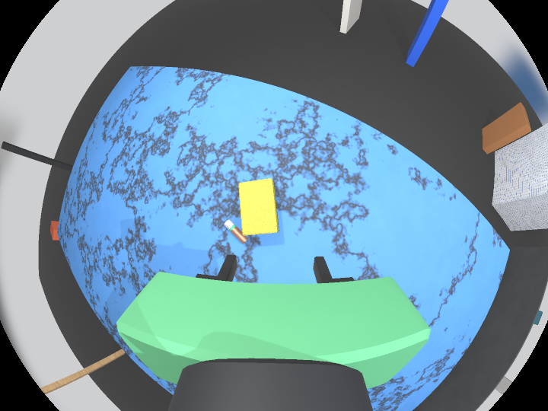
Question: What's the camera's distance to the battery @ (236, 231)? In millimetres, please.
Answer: 318mm.

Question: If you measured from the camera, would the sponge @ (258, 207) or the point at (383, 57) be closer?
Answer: The sponge @ (258, 207).

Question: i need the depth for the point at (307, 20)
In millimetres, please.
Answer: 1120mm.

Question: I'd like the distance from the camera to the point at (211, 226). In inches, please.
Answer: 13.4in.

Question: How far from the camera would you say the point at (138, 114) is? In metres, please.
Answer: 0.426m.

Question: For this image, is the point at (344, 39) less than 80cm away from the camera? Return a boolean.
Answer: False

